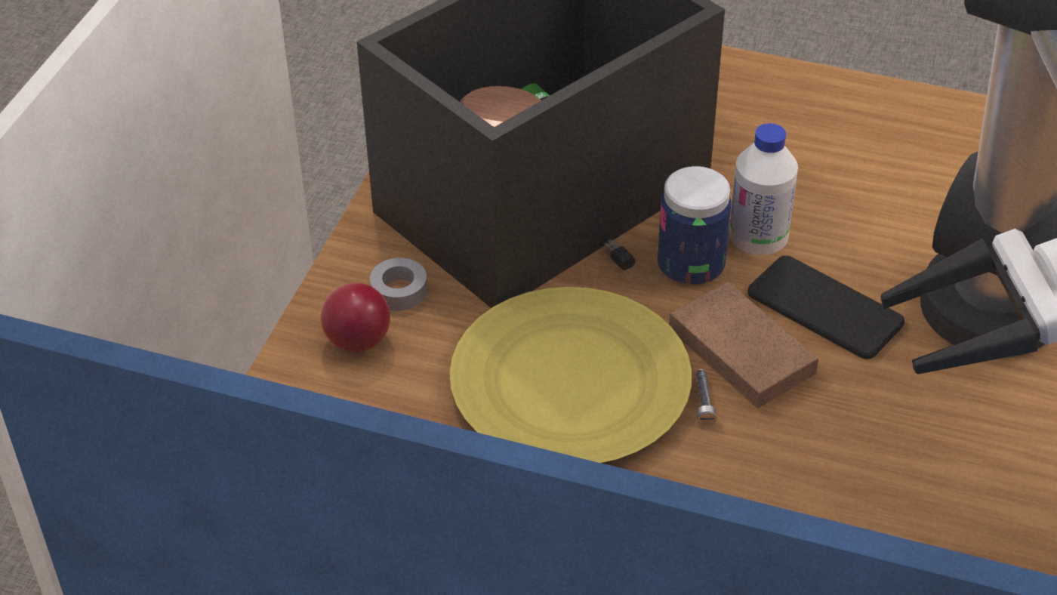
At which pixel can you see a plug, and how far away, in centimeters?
(620, 254), 172.3 centimeters

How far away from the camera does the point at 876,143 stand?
1.87 metres

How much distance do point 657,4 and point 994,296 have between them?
0.44m

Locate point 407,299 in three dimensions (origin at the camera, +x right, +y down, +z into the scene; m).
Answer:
(-0.119, 0.002, 1.680)

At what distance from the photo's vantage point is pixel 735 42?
3.25 metres

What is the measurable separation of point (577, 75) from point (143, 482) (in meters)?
0.82

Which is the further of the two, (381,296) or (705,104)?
(705,104)

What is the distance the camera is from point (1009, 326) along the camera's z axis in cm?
132.9

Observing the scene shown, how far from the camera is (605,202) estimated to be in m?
1.71

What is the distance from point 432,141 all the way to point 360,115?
4.966 ft

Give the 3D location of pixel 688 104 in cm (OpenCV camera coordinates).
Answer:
(16.1, -19.4, 171.8)

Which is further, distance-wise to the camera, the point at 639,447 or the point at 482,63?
the point at 482,63

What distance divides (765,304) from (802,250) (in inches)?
3.69

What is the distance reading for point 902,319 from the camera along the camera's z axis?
5.459 feet

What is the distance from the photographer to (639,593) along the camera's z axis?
113.0 centimetres

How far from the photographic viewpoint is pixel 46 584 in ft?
6.36

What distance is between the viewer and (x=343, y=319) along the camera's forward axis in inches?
63.12

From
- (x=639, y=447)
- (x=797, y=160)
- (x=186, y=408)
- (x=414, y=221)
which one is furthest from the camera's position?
(x=797, y=160)

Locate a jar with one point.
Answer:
(694, 225)
